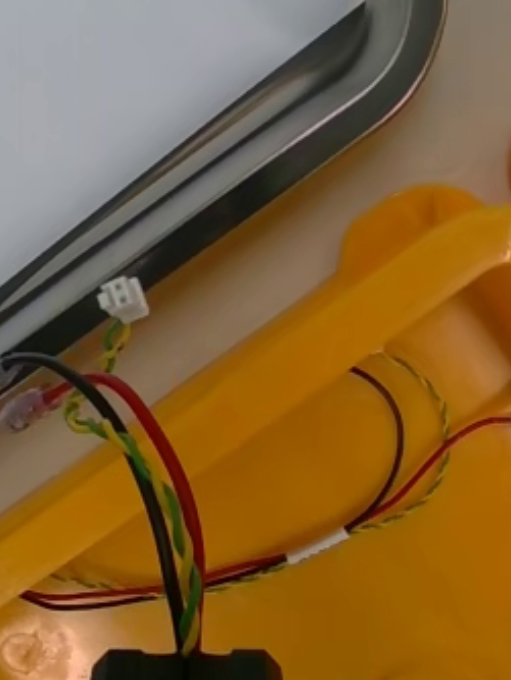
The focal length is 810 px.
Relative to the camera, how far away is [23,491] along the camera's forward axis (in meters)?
0.28

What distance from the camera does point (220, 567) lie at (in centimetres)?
29.5

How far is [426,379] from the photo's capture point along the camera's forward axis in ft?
0.89

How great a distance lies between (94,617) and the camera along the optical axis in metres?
0.30

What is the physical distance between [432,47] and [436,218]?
0.183 ft

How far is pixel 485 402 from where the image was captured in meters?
0.28

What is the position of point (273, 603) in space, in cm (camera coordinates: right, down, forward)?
(0.6, 9.6, 30.2)

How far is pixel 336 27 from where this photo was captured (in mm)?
225

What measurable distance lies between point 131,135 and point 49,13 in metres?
0.04

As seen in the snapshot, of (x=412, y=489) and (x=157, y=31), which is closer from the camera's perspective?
(x=157, y=31)

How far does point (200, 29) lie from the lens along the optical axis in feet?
0.74

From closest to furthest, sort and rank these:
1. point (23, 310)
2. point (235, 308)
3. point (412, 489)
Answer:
point (23, 310) → point (235, 308) → point (412, 489)

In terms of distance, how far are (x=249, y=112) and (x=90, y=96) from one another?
47mm

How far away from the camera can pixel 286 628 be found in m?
0.31

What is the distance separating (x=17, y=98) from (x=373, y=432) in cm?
15.8

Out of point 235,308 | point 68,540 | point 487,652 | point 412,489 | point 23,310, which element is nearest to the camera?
point 68,540

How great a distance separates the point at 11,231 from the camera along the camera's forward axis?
0.24m

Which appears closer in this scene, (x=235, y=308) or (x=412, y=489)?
(x=235, y=308)

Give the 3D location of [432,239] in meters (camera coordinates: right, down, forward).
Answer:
(0.040, -0.023, 0.188)

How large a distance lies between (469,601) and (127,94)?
8.54 inches

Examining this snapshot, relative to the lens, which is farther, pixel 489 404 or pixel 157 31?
pixel 489 404

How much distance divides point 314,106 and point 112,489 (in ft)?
0.38

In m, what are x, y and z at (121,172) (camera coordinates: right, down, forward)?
(-0.041, -0.051, 0.238)
